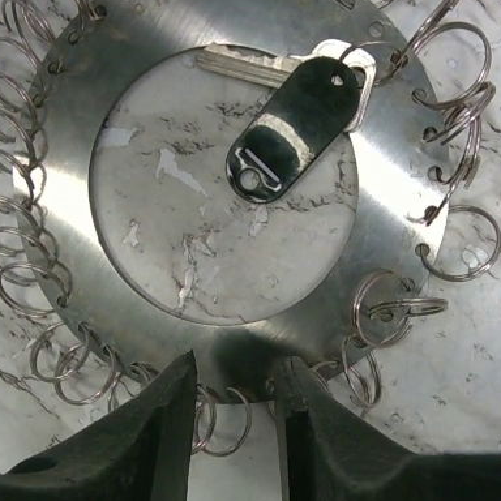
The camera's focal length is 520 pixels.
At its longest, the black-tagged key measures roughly 2 inches.
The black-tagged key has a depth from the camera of 6 inches.
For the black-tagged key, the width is 1 inch.
